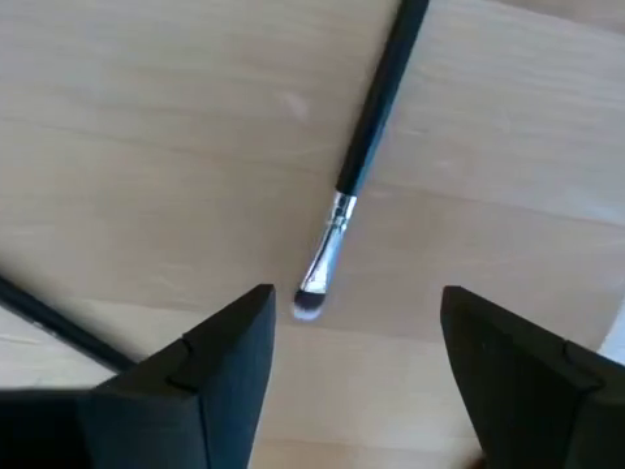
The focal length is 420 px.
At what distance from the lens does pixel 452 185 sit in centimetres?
10.9

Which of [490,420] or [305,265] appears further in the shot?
[305,265]

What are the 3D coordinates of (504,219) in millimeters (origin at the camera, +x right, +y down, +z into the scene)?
(52, -4, 114)

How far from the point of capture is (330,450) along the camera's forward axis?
147mm

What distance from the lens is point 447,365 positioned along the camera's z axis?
0.439 feet

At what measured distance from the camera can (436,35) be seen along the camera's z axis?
0.09m

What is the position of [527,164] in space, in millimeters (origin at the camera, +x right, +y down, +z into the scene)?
(56, -18, 107)

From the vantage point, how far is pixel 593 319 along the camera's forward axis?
0.423 feet

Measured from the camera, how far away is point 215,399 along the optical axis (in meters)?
0.06

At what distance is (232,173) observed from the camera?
106 mm

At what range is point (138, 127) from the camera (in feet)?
0.33

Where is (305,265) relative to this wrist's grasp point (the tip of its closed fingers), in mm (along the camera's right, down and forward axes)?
(-15, -9, 8)

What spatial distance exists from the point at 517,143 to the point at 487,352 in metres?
0.06

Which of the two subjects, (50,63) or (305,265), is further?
(305,265)

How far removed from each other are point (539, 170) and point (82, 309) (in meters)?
0.13

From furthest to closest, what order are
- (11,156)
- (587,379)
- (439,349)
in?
(439,349), (11,156), (587,379)

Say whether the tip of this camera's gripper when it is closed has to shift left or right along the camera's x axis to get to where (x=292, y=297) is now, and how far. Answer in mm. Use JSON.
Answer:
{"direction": "left", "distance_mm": 19}

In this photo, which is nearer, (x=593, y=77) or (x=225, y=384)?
(x=225, y=384)

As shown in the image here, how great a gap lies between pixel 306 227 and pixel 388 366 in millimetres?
55

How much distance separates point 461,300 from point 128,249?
85 millimetres

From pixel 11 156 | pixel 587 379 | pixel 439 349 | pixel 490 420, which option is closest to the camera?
pixel 587 379

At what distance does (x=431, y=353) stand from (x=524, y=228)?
0.05 metres

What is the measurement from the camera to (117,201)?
0.352 feet

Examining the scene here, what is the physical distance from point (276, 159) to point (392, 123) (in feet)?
0.10

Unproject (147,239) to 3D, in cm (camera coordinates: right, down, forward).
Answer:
(-4.3, 0.1, 11.2)

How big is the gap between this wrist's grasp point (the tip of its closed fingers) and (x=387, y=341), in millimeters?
27

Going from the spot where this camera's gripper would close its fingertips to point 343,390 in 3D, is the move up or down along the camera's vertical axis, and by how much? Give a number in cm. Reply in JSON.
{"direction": "down", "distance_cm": 3.2}
